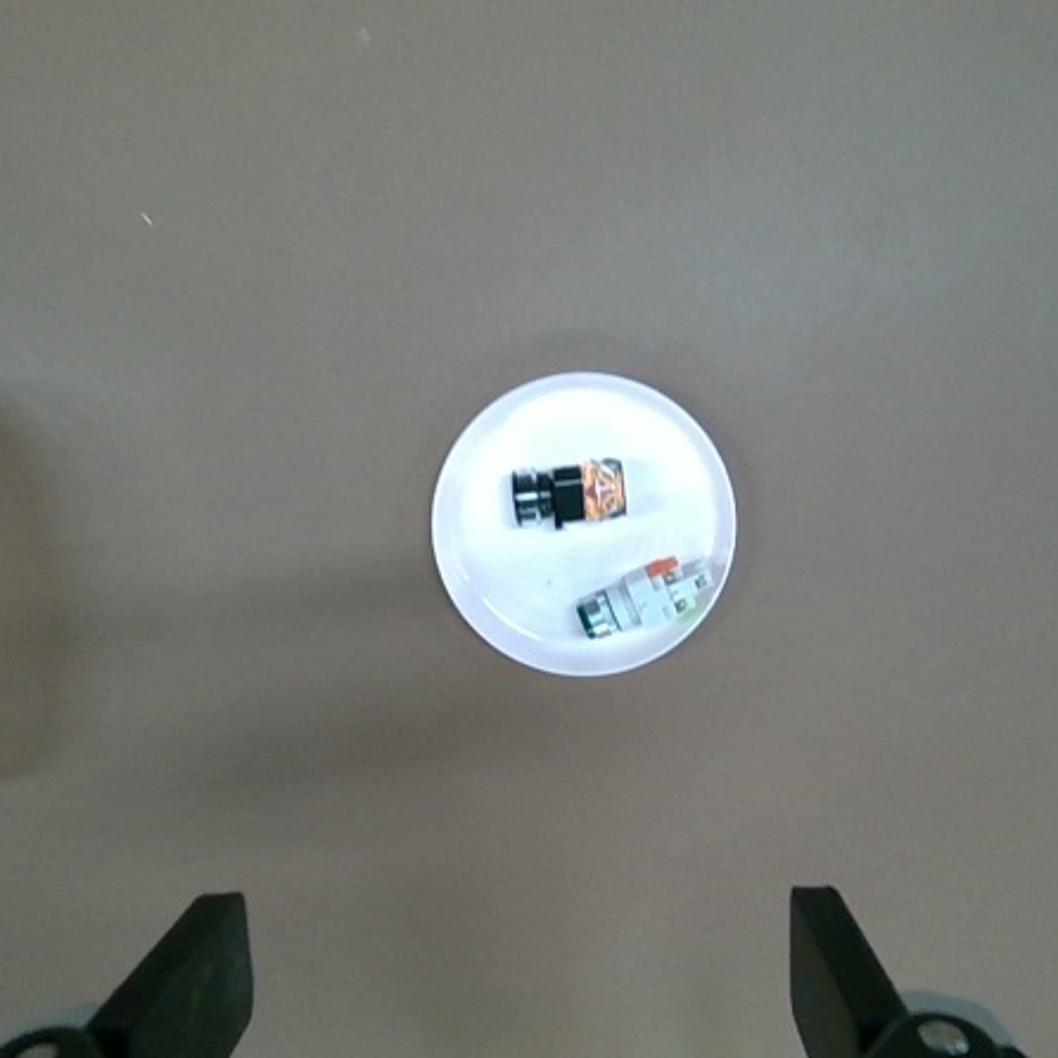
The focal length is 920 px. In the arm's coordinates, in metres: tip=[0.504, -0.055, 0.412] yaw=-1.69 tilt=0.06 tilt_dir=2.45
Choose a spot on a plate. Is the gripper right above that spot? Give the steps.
Plate: pixel (518, 580)
Going straight down, the gripper lands at: (577, 557)
Offset right in the picture ≈ -0.038 m
Offset up in the picture ≈ -0.015 m
Picture right, in the arm's axes = (cos(yaw), sin(yaw)) = (cos(-1.69), sin(-1.69)) = (-0.119, -0.993)
Picture up, in the arm's axes = (-sin(yaw), cos(yaw)) = (0.993, -0.119)
Move = offset right · picture right + offset up · picture up = -0.038 · (-0.119, -0.993) + (-0.015) · (0.993, -0.119) = (-0.010, 0.040) m
Target = tip + move = (0.504, -0.055) + (-0.010, 0.040) = (0.494, -0.015) m
Distance to move = √((-0.010)² + 0.040²) = 0.041 m
Lined up (within 0.02 m)? 0.041 ≥ 0.02, so no
